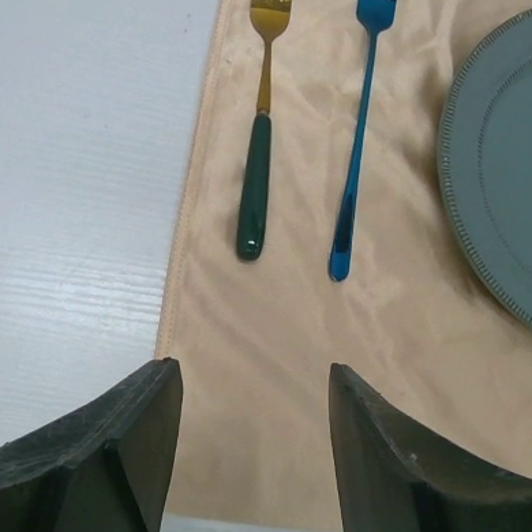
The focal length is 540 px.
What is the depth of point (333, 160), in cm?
30.4
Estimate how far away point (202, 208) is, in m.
0.288
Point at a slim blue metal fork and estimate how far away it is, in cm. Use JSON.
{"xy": [375, 12], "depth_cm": 31.8}
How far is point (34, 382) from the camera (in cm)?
26.5
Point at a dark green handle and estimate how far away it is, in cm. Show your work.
Pixel: (254, 198)
Opposite edges: (248, 260), (263, 113)
Span in pixels = sqrt((263 - 248)**2 + (260 - 113)**2) = 148 px
Actual span ~ 8.4 cm
Depth = focal length * actual span / span in pixels = 540 * 8.4 / 148 = 30.6 cm
